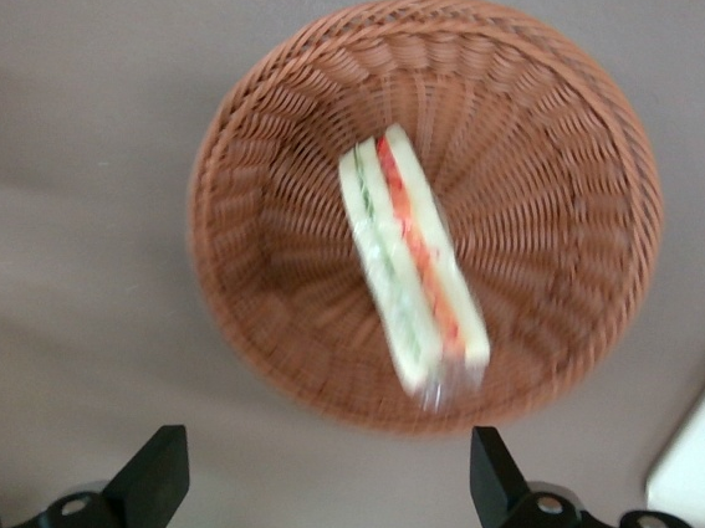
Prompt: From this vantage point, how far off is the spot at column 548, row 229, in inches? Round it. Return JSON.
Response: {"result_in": 13}

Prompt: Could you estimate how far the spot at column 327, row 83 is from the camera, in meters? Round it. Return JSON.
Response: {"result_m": 0.30}

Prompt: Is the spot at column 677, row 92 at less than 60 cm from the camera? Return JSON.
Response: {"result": true}

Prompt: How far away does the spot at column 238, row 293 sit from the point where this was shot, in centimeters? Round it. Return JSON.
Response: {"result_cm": 35}

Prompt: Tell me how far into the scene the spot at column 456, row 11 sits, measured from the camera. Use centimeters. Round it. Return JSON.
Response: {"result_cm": 25}

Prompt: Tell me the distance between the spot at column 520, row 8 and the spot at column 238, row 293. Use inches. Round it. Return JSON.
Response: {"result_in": 10}

